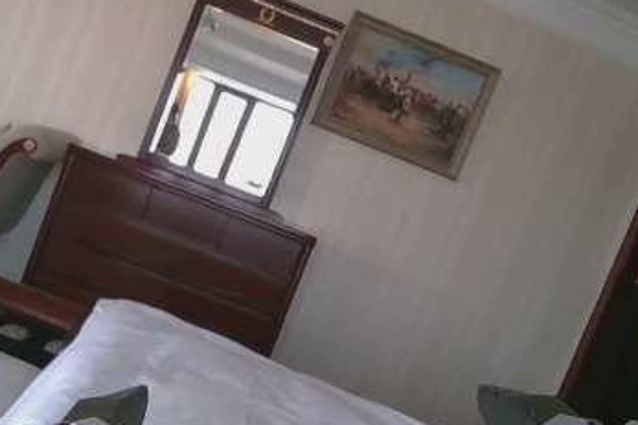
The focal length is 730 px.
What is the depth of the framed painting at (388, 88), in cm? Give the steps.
True size ~ 80.2 cm
Edges: (332, 66), (477, 124)
Size in the image = sqrt((477 - 332)**2 + (124 - 66)**2) = 156 px
Depth = focal length * true size / size in the image = 730 * 80.2 / 156 = 375.3 cm
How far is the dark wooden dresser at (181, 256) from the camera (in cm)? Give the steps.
True size ~ 114.8 cm
Edges: (49, 210), (293, 295)
Size in the image = sqrt((293 - 49)**2 + (295 - 210)**2) = 258 px
Depth = focal length * true size / size in the image = 730 * 114.8 / 258 = 324.8 cm
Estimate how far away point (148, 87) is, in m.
3.615
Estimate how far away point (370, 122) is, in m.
3.686
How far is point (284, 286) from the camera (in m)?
3.270
